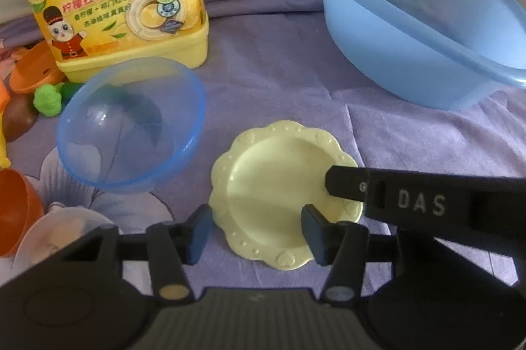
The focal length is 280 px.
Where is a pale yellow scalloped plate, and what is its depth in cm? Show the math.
Position in the image: (273, 168)
Endpoints: (226, 238), (338, 143)
Apparent size = √((338 − 226)² + (238 − 143)²) = 147 px
Physical size ≈ 9.5 cm
Distance from the camera = focal length × physical size ÷ apparent size = 280 × 9.5 ÷ 147 = 18.1 cm
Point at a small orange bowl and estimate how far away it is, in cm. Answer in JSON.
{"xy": [35, 70], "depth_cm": 23.8}
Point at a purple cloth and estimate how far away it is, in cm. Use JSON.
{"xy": [273, 64], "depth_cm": 24.7}
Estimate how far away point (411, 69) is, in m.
0.184
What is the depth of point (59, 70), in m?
0.228
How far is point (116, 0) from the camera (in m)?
0.167
